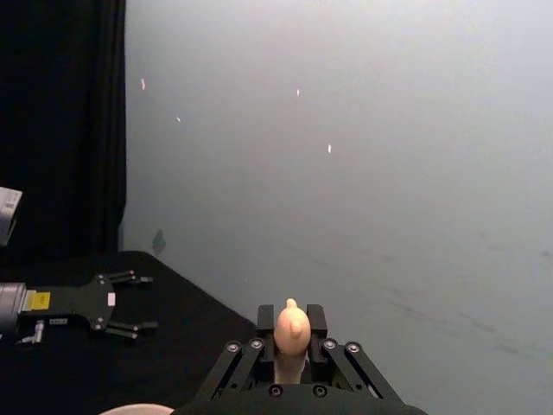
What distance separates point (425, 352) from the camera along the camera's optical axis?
45.6 centimetres

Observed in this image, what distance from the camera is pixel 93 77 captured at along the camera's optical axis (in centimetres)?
92.9

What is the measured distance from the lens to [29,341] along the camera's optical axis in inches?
14.51

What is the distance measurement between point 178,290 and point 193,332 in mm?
165

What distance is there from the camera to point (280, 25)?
0.584m

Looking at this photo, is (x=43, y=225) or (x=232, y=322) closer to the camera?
(x=232, y=322)

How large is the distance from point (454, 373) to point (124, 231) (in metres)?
0.926

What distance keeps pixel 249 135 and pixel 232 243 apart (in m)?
0.223

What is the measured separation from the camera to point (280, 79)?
59.2cm

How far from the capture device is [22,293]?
1.267 feet

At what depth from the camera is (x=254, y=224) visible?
0.658 meters

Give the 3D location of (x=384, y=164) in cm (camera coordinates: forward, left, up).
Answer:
(47.7, -15.5, 6.0)

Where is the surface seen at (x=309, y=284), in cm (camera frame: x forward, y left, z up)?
(57.8, -6.0, -13.1)

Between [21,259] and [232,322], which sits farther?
[21,259]

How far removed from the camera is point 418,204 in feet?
1.476

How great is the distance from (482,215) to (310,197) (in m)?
0.251

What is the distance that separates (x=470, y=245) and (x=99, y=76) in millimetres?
976

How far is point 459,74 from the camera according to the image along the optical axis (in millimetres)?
408

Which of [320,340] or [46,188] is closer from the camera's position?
[320,340]

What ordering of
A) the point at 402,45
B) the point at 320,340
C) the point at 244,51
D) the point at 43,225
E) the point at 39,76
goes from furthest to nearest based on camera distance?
the point at 43,225 > the point at 39,76 > the point at 244,51 > the point at 402,45 > the point at 320,340

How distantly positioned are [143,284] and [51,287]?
0.115 metres

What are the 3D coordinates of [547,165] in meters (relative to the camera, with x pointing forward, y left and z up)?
(0.358, -0.290, 0.045)

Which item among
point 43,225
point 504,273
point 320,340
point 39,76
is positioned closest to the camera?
point 320,340
